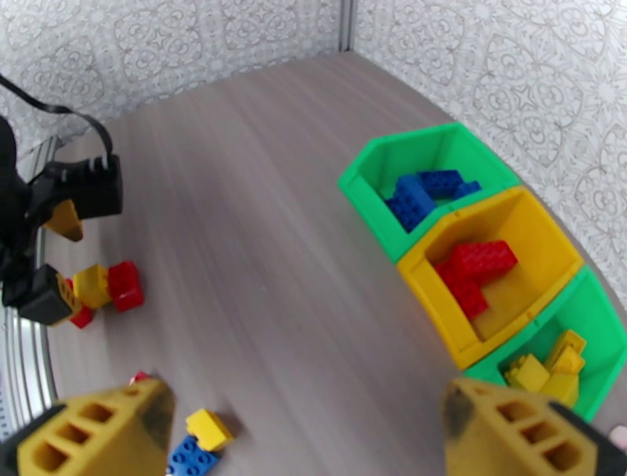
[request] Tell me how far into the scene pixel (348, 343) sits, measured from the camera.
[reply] Around 291 millimetres
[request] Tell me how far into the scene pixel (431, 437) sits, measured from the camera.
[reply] Around 234 millimetres
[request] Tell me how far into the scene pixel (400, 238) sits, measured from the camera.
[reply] Around 305 millimetres
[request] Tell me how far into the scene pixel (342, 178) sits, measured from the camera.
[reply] Around 363 millimetres
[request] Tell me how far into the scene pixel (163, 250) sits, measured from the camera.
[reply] Around 346 millimetres
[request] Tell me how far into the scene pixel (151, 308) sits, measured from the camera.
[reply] Around 304 millimetres
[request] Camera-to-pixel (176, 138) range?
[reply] Around 465 millimetres
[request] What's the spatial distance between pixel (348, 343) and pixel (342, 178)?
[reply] Around 179 millimetres
